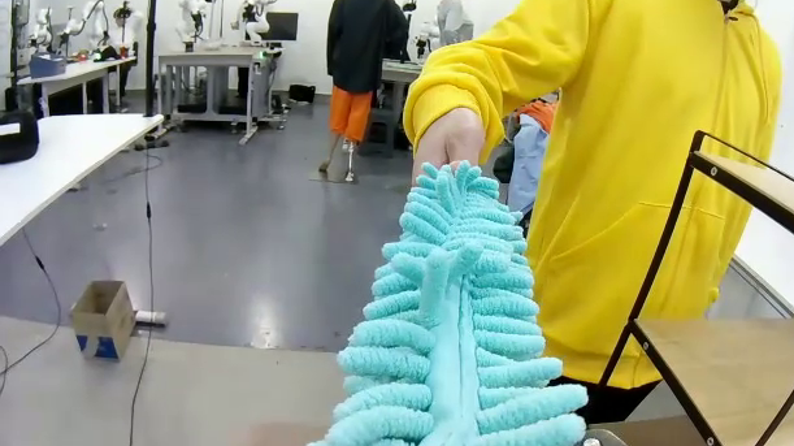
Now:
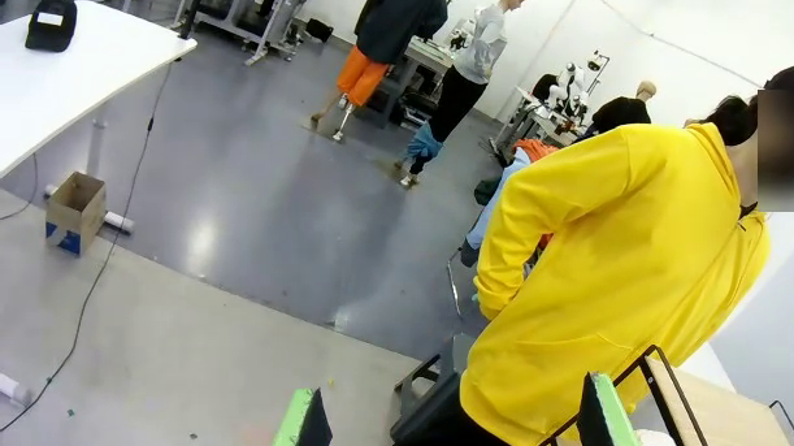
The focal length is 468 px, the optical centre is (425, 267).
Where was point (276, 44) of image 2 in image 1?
[264, 118]
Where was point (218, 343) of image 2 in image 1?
[279, 402]
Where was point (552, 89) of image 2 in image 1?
hidden
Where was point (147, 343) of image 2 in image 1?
[205, 422]
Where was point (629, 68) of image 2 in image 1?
hidden
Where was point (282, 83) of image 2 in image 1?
[282, 150]
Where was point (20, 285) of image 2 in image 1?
[65, 402]
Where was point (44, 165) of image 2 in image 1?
[64, 290]
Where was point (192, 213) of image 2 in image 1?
[224, 289]
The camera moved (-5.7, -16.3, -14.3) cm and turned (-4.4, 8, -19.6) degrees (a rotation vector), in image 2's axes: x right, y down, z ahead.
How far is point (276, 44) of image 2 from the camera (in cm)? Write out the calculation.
Same point in image 1: (264, 118)
Lens distortion: too large to triangulate
Estimated depth ~ 402.6 cm
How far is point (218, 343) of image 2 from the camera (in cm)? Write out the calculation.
Same point in image 1: (279, 402)
Lens distortion: too large to triangulate
Estimated depth ~ 162.6 cm
